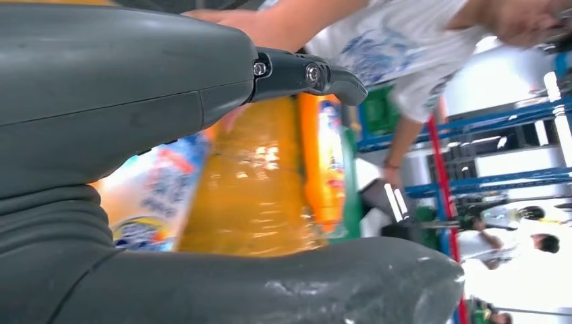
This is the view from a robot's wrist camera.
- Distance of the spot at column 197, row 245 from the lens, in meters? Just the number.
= 0.330
